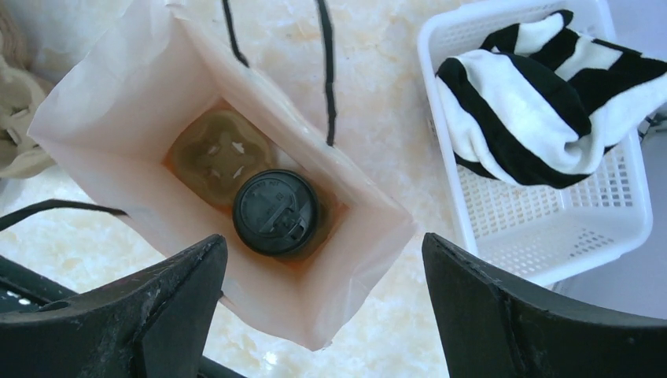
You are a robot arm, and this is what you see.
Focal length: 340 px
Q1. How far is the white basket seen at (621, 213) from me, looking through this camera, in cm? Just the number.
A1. 46.9

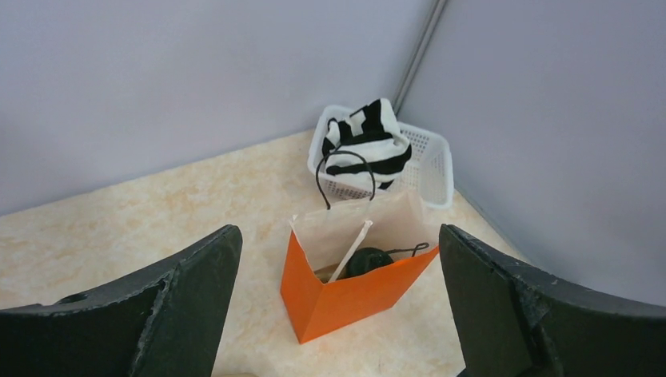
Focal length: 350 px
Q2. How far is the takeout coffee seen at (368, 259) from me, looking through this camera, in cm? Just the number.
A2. 62.2

